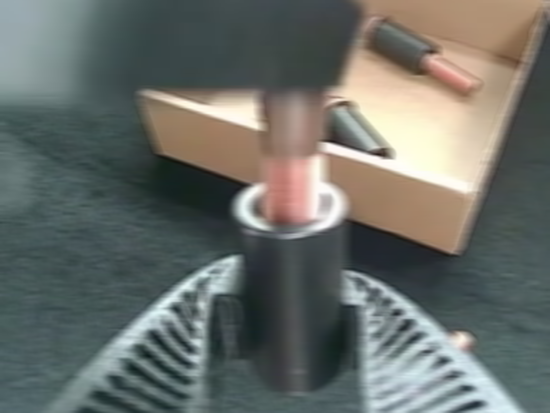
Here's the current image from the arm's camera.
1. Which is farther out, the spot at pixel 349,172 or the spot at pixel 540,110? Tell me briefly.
The farther one is the spot at pixel 540,110.
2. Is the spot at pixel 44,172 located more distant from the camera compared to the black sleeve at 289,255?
yes
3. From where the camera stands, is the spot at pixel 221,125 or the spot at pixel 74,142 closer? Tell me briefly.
It's the spot at pixel 221,125.
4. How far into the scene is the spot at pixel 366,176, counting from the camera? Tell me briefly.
Maybe 26.4 cm.
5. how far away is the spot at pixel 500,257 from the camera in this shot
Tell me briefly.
About 28.0 cm from the camera.
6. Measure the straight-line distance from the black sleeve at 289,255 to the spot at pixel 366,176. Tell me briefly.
I get 16.2 cm.
